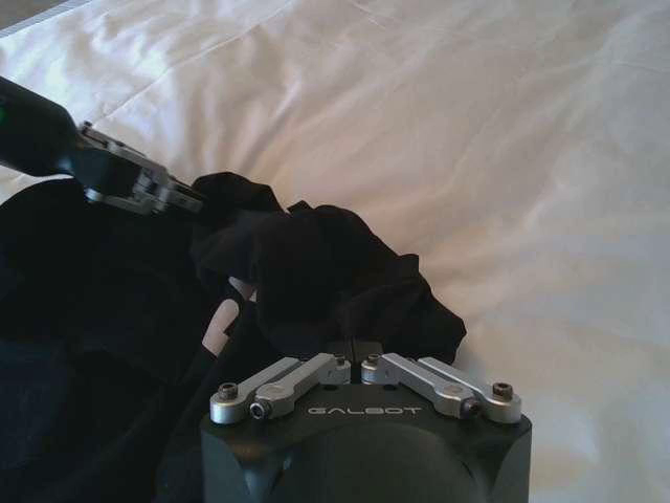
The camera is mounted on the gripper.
Q1. Quick one: the surface at (128,309) nearer the lens than the surface at (641,189)?
A1. Yes.

Q2. For my depth test, please say which of the shirt located at (314,272) and the surface at (377,40) is the farther object. Tell me briefly.
A2. the surface at (377,40)

Q3. depth of the surface at (621,206) relative to the surface at (342,322), how much more
I need it in centimetres. No need to be exact. Answer in a sentence.
A3. The surface at (621,206) is farther by 9 cm.

Q4. For this image, determine the depth of the surface at (570,349). I need it in centimetres. No need to be exact. Tell me briefly.
A4. Approximately 27 cm.

Q5. Give me the depth of the surface at (141,85). I need it in centimetres. No need to be exact. Tell me briefly.
A5. Approximately 43 cm.

Q6. Please determine how far apart the shirt located at (314,272) and the surface at (621,206) are. I need it in centimetres. No need to be exact. Answer in a sentence.
A6. It comes to 27 cm.

